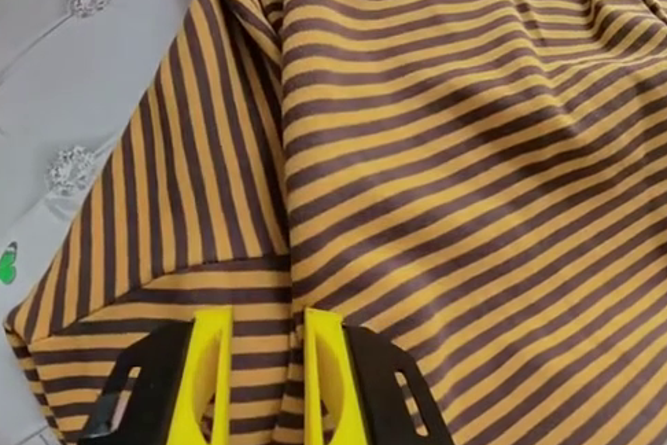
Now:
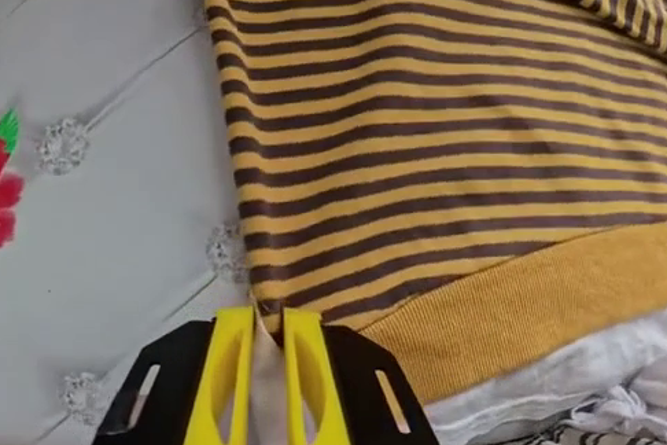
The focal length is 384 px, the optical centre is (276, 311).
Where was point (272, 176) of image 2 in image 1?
moved
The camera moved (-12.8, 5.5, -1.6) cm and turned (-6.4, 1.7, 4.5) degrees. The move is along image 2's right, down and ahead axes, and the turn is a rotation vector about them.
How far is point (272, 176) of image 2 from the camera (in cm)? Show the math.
In image 1: it moved, so can't triangulate
Depth ≈ 17.0 cm
